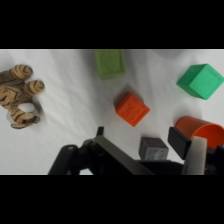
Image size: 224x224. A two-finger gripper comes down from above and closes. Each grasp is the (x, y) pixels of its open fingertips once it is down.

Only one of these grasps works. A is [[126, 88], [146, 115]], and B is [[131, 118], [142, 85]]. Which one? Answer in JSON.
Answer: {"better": "A", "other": "finger_hits_object"}

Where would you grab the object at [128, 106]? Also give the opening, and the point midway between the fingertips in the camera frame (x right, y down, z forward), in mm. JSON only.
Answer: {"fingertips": [[122, 122], [140, 93]], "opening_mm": 85, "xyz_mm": [45, -12, 295]}

